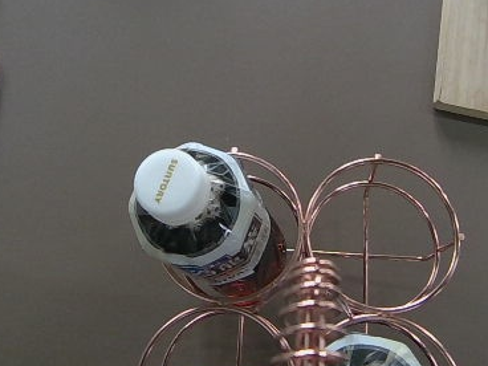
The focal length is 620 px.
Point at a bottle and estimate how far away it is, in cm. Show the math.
Position in the image: (226, 257)
Opposite edges: (153, 256), (254, 191)
Apparent size = √((254 - 153)² + (256 - 191)²) = 120 px
Real size ≈ 6.3 cm
Depth = focal length × real size / apparent size = 620 × 6.3 / 120 = 32.5 cm
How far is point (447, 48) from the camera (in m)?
0.543
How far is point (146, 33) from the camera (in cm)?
54.6
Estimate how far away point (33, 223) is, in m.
0.482
